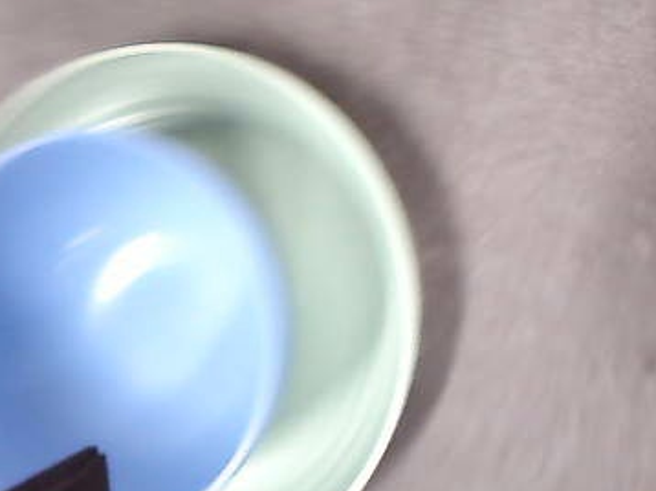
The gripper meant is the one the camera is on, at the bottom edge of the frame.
Query: Distance from the jaw tips to the blue bowl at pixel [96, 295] along the approach axis?
Result: I'd say 18.4 cm.
Query: Gripper aimed at the green plate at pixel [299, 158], within 1.7 cm? Reply YES or NO.
Result: NO
Query: How far forward along the gripper's pointing direction does the green plate sit relative to the gripper's fingertips?
Result: 18.7 cm along the approach axis.
Query: Tell me if the blue bowl is further right than the fingers. Reply YES or NO.
Result: NO
